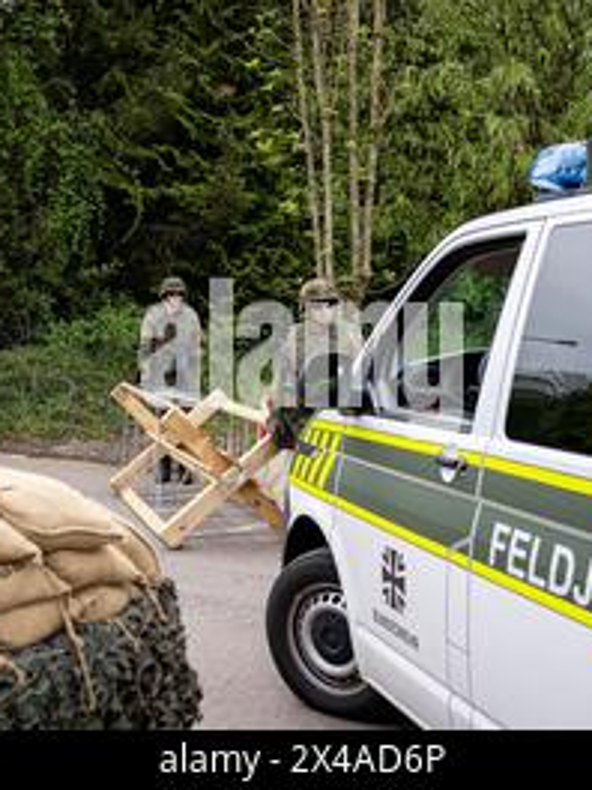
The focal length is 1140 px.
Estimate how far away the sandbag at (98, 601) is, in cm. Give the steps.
Opposite edges: (69, 609), (133, 596)
True size ≈ 18.0 cm
Size in pixels = √((133 - 69)² + (609 - 596)²) = 65 px
Distance = focal length · true size / size in pixels = 1140 · 18.0 / 65 = 315.7 cm
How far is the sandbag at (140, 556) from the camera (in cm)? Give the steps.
Opposite edges: (119, 520), (164, 575)
True size ≈ 20.8 cm
Size in pixels = √((164 - 119)² + (575 - 520)²) = 71 px
Distance = focal length · true size / size in pixels = 1140 · 20.8 / 71 = 334.0 cm
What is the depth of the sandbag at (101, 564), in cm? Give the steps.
Opposite edges: (45, 558), (145, 581)
True size ≈ 28.2 cm
Size in pixels = √((145 - 45)² + (581 - 558)²) = 103 px
Distance = focal length · true size / size in pixels = 1140 · 28.2 / 103 = 312.1 cm
